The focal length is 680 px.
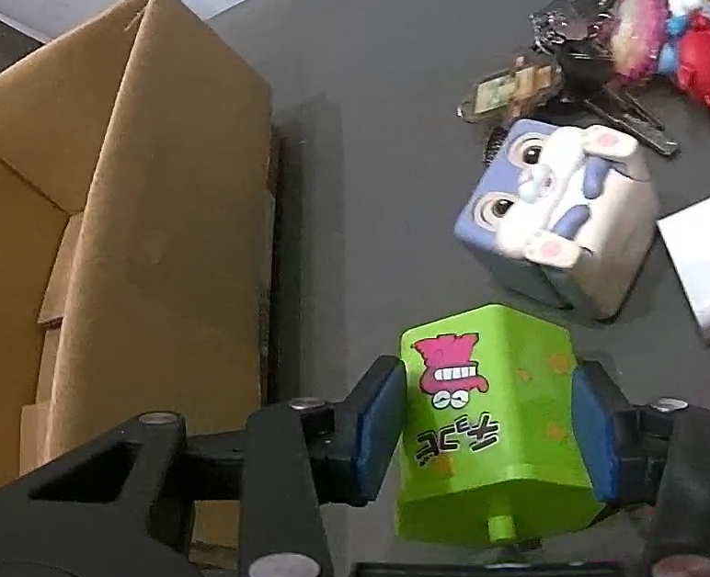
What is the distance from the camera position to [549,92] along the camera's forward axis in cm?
22.4

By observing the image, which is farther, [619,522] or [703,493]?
[619,522]

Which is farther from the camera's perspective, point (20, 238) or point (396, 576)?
point (20, 238)

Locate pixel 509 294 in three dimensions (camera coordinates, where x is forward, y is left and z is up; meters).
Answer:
(0.218, -0.050, -0.002)

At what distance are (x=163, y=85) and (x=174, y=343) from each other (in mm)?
85

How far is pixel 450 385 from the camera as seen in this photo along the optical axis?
5.19 inches

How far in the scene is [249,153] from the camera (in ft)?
0.829

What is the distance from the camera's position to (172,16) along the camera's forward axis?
0.225m

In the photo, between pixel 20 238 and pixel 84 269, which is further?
pixel 20 238

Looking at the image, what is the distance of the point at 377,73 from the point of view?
296 mm

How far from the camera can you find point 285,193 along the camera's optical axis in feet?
0.946

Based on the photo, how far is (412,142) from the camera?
10.52 inches

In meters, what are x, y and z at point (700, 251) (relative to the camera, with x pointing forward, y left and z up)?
(0.173, -0.096, 0.009)

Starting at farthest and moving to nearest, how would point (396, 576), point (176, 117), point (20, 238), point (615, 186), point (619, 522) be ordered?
point (20, 238), point (176, 117), point (615, 186), point (619, 522), point (396, 576)

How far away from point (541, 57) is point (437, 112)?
2.00 inches

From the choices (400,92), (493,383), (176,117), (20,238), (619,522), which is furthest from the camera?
(20,238)

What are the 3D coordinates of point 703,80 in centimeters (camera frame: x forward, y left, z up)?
(19.1, -11.1, 6.7)

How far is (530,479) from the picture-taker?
114 mm

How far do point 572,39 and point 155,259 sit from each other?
0.172m

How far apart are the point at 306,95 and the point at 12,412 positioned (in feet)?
0.682

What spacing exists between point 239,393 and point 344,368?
0.039 m

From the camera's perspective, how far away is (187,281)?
20.6 cm

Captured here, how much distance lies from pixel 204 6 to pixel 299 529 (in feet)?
1.360
